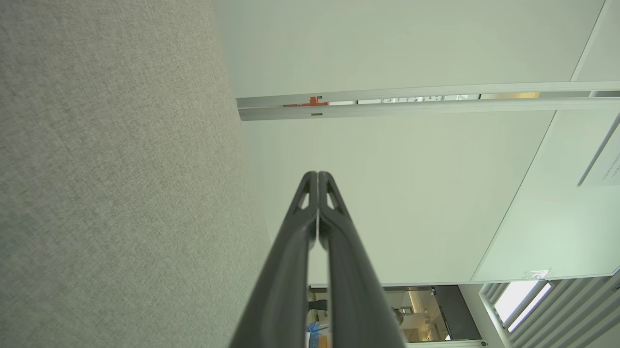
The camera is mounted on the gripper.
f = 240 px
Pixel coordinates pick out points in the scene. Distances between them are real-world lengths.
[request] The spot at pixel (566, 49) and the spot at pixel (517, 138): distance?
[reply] 28.6 cm
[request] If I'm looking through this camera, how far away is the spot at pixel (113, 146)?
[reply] 15.8 cm
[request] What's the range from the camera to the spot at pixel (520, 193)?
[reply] 91.3 cm
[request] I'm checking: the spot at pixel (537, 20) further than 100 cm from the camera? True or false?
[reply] false
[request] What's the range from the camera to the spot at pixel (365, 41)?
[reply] 63.2 cm
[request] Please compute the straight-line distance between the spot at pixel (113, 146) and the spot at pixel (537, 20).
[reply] 91.7 cm
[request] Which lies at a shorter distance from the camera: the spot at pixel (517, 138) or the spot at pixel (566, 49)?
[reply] the spot at pixel (566, 49)
